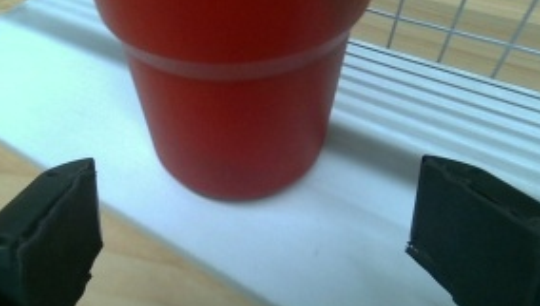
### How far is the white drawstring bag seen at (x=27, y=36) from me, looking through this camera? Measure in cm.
not visible

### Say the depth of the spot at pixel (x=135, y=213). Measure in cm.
15.7

